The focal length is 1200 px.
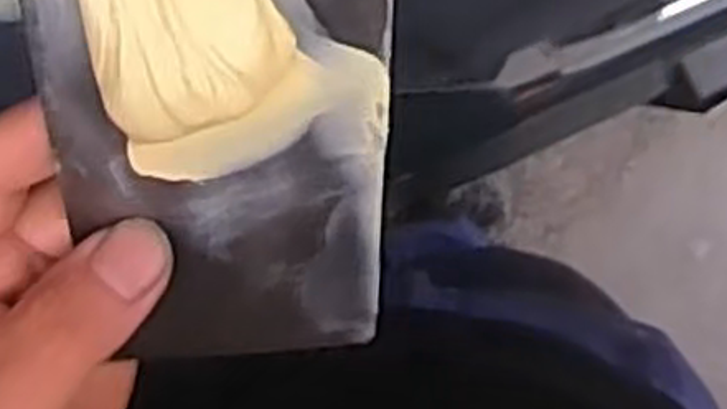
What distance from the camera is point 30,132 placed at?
259 millimetres

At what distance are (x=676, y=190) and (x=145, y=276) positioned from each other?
1206mm

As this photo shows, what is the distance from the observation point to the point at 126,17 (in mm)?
225

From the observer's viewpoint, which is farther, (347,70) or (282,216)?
(282,216)

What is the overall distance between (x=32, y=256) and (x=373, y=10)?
103 mm

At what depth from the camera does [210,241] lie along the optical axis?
0.939 ft

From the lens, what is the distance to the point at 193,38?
0.228m

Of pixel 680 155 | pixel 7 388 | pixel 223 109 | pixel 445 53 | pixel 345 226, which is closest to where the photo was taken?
pixel 223 109

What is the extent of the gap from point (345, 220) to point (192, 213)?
0.120 ft

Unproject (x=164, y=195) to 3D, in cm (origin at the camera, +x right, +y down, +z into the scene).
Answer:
(-4.6, -0.2, 27.4)

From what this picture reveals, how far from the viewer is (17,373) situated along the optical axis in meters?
0.263

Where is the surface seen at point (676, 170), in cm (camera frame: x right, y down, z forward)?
(35.6, -3.9, 140.3)

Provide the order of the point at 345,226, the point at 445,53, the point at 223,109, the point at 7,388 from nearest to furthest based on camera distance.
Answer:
the point at 223,109 < the point at 7,388 < the point at 345,226 < the point at 445,53

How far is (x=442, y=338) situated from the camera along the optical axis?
0.437 m

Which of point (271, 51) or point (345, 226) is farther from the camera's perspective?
point (345, 226)

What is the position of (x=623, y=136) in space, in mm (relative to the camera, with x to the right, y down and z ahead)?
(294, -78, 1388)

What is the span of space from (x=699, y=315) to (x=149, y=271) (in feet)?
4.115

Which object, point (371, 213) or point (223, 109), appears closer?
point (223, 109)

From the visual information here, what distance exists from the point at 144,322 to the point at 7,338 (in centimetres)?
3.1

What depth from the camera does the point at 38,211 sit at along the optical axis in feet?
0.916

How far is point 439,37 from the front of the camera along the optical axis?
36.3cm

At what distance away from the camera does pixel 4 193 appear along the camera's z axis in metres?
0.265

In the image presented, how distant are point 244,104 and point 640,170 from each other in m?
1.213
